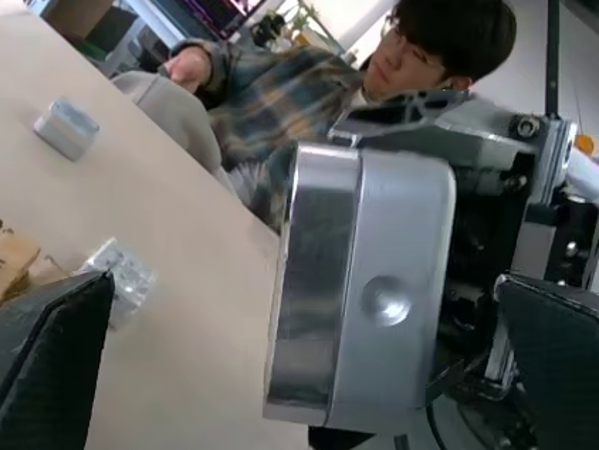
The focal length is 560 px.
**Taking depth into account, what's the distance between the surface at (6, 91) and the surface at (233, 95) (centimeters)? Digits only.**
69.7

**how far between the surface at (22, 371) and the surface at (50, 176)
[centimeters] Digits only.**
35.0

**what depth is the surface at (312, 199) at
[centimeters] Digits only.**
9.3

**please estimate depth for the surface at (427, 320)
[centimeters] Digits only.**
9.4

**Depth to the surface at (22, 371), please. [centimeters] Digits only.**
6.1

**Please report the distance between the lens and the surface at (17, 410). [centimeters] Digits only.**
5.9

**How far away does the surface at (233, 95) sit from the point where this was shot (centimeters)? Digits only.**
108.5

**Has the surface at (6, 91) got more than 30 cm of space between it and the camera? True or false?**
true

